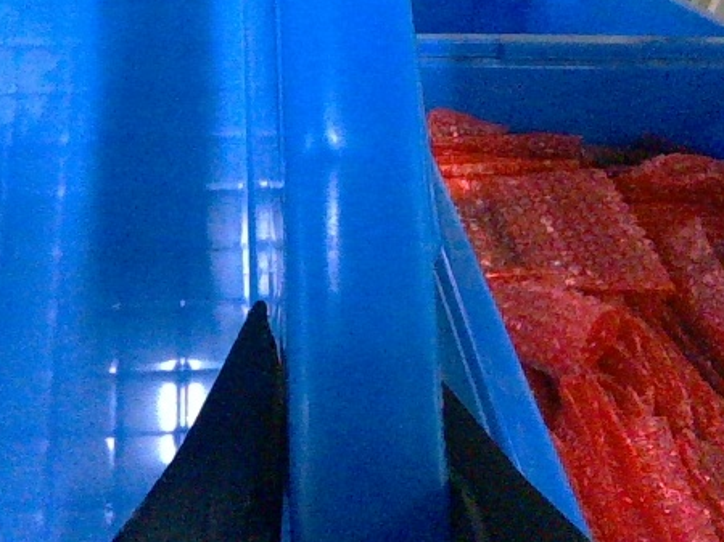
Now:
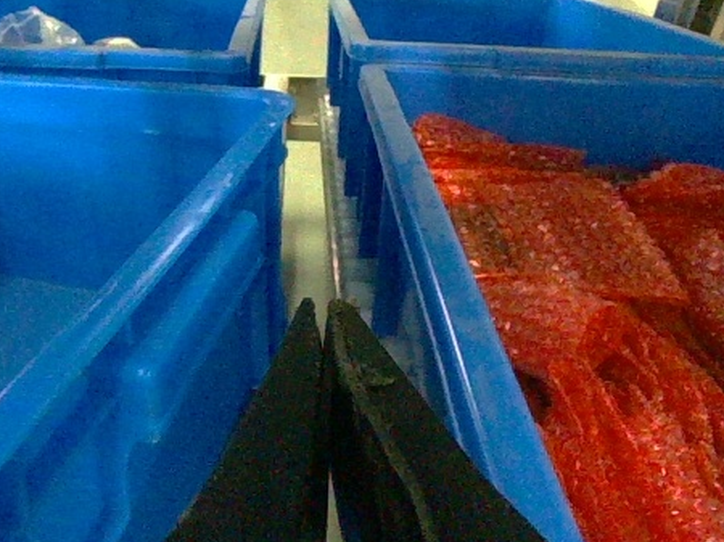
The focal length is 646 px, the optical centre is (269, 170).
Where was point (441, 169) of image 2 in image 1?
[451, 164]
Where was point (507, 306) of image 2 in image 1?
[518, 306]
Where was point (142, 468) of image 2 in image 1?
hidden
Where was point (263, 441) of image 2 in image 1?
on the gripper
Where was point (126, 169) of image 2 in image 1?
hidden
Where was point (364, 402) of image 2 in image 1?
on the gripper
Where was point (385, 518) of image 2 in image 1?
on the gripper
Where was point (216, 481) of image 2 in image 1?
on the gripper
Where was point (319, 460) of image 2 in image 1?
on the gripper
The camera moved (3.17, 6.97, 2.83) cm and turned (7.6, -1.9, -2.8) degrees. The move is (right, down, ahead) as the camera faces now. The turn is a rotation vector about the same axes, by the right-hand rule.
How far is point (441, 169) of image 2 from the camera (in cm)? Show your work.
In image 1: (451, 164)
Lens distortion: small
With the camera's turn undone = (451, 164) rotated by (-7.6, 1.9, 2.8) degrees = (474, 260)
Shift in y = 260 - 169 = 91 px
Pixels from centre = 260 - 170 = 90 px
Depth = (focal length * move down - pixels from centre * move ahead) / shift = (646 * 6.97 - 90 * 2.83) / 91 = (4502.62 - 254.7) / 91 = 4247.92 / 91 = 46.7 cm
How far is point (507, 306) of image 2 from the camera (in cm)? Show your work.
In image 1: (518, 306)
Lens distortion: small
With the camera's turn undone = (518, 306) rotated by (-7.6, 1.9, 2.8) degrees = (544, 415)
Shift in y = 415 - 306 = 109 px
Pixels from centre = 415 - 170 = 245 px
Depth = (focal length * move down - pixels from centre * move ahead) / shift = (646 * 6.97 - 245 * 2.83) / 109 = (4502.62 - 693.35) / 109 = 3809.27 / 109 = 34.9 cm
